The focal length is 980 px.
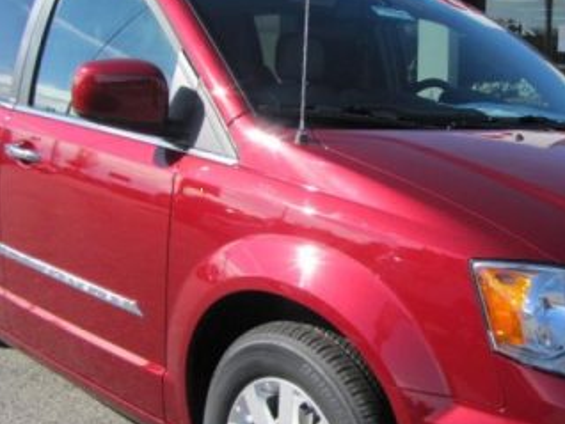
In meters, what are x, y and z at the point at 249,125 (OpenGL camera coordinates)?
(-0.09, 0.24, -2.81)

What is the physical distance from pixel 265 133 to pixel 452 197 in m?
0.64

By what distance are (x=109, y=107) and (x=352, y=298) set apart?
1.02 metres

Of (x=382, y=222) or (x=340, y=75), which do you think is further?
(x=340, y=75)

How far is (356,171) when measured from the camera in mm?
2487

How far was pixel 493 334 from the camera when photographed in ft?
6.83

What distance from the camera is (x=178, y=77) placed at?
121 inches

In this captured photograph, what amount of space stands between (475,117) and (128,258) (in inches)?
47.3

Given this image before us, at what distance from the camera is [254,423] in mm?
2633

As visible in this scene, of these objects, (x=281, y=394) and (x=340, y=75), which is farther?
(x=340, y=75)

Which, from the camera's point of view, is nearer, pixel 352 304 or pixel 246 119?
pixel 352 304

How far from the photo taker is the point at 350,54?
11.0 feet

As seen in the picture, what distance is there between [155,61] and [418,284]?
1392 mm

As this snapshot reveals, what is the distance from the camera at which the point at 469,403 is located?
2.09 meters

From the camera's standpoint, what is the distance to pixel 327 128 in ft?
9.28

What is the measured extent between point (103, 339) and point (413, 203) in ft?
4.73

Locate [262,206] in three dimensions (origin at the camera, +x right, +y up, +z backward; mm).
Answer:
(-53, 14, -2631)

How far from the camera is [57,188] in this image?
349 cm

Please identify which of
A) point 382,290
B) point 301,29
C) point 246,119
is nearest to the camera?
point 382,290

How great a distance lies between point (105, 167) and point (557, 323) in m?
1.69

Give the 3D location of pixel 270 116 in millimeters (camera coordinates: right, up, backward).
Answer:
(-31, 276, -2860)

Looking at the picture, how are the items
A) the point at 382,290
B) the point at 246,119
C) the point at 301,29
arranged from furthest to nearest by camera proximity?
1. the point at 301,29
2. the point at 246,119
3. the point at 382,290

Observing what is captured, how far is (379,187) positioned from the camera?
94.5 inches
